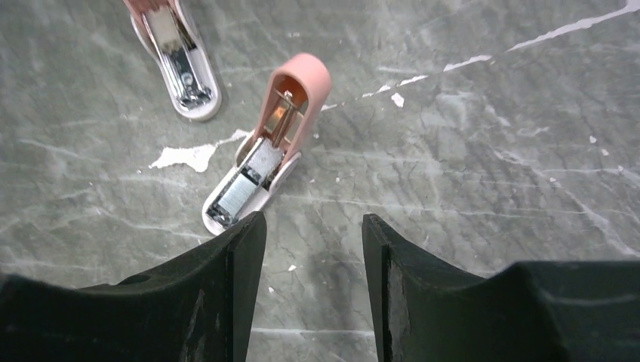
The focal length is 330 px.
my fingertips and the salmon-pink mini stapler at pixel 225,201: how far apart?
~5.8 cm.
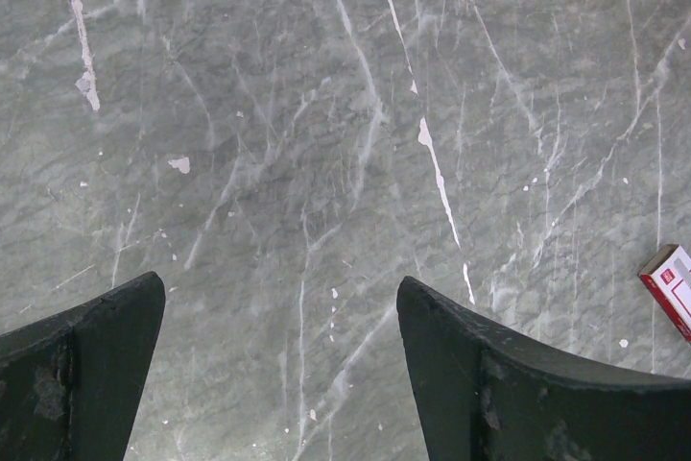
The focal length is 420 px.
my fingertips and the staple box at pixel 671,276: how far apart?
~34.6 cm.
